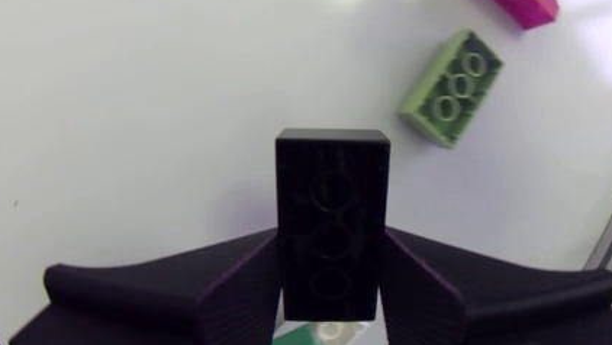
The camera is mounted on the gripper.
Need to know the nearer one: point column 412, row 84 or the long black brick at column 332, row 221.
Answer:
The long black brick at column 332, row 221
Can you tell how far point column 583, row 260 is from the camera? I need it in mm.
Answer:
216 millimetres
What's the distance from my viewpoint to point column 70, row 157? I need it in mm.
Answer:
162 millimetres
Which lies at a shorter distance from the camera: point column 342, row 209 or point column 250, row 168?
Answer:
Point column 342, row 209
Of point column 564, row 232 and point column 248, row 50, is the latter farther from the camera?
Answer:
Nope
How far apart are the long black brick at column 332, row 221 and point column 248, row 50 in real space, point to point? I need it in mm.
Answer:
108 millimetres
